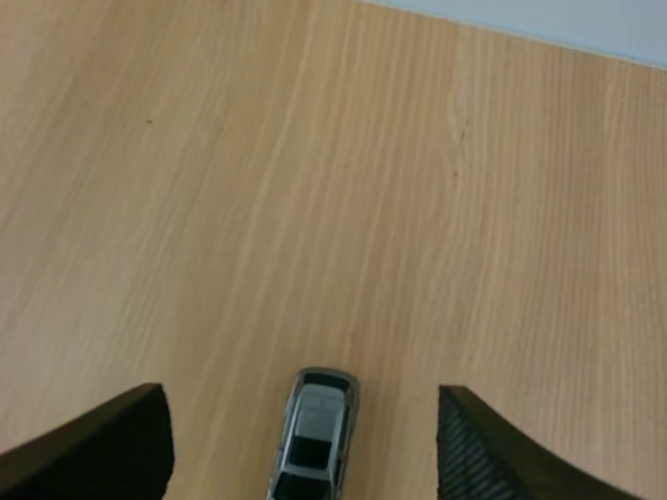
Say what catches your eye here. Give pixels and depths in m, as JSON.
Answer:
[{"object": "car", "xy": [313, 462], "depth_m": 0.183}]

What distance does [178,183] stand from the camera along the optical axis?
246 mm

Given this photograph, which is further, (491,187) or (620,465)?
(491,187)

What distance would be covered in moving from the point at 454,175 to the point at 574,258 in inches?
2.68

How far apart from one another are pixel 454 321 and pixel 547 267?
0.171ft

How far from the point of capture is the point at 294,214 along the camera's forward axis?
0.794 ft

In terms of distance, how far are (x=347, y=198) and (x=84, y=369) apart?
13.2cm

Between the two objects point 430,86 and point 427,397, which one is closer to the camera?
point 427,397

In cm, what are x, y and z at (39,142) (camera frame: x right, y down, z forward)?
(-13.6, -5.0, 25.1)

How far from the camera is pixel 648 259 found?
239 millimetres

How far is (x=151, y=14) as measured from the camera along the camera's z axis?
11.05 inches

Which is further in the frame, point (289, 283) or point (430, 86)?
point (430, 86)

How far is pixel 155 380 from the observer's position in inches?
8.41

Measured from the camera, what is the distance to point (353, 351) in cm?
22.0

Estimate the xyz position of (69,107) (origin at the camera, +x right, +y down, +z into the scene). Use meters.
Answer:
(-0.126, -0.068, 0.259)

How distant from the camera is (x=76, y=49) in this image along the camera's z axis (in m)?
0.271

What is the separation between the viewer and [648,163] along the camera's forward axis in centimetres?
25.8

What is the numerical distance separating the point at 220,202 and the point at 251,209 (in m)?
0.015
